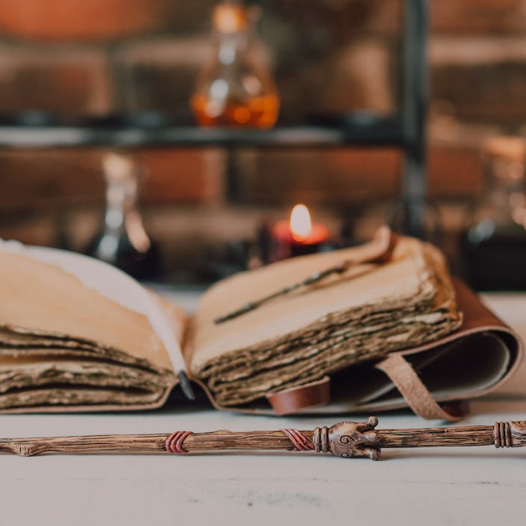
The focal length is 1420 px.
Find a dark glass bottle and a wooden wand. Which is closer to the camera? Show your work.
Dark glass bottle: pixel (505, 224), depth ≈ 102.6 cm
Wooden wand: pixel (240, 443), depth ≈ 67.3 cm
Depths: 67.3 < 102.6
Closer: wooden wand
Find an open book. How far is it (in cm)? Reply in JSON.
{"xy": [224, 345], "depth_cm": 72.2}
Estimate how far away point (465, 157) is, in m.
1.185
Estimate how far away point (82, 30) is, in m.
1.173
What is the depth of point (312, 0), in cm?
116.0
